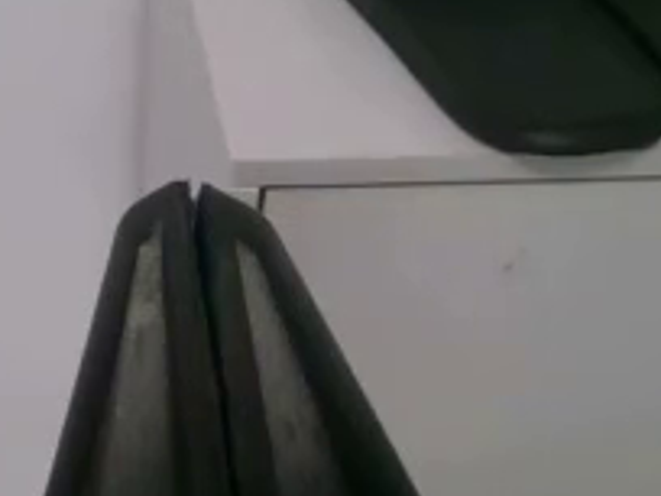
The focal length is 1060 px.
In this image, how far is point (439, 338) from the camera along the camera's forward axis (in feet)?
1.310

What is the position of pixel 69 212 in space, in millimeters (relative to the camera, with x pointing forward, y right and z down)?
(690, -175, -24)

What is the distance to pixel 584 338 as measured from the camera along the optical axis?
420mm

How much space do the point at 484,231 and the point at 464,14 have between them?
0.266 feet

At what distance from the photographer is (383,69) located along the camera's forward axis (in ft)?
1.249

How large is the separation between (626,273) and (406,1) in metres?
0.124

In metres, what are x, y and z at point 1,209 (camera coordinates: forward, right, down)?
(0.676, -0.218, -0.026)

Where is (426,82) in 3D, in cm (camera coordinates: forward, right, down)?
(37.1, 3.0, -5.5)

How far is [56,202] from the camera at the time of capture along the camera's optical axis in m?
0.682

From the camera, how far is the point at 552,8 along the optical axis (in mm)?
404

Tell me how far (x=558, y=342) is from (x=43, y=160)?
372mm

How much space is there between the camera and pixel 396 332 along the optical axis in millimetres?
391

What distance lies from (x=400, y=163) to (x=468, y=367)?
107mm

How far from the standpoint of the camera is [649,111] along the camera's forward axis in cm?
36.3

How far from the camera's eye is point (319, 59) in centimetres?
37.9

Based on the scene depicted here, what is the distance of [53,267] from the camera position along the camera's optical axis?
71.5cm

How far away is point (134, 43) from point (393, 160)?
1.089 ft
